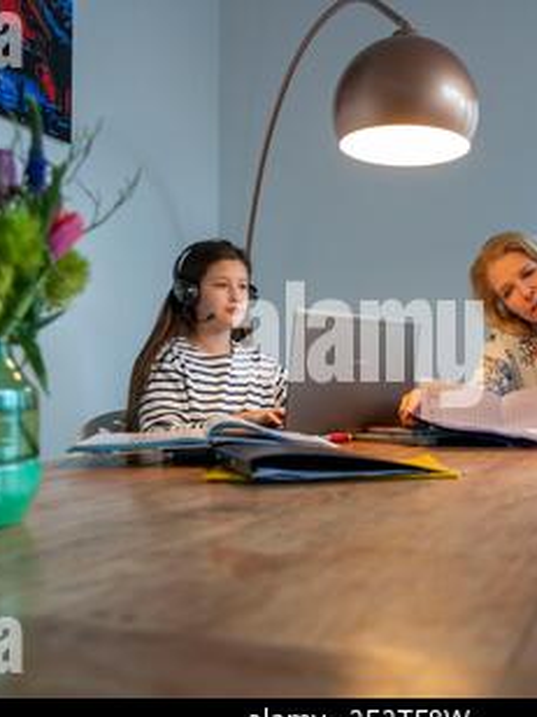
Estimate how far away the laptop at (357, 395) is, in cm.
144.5
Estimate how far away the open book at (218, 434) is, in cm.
102.2
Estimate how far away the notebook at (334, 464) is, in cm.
81.1
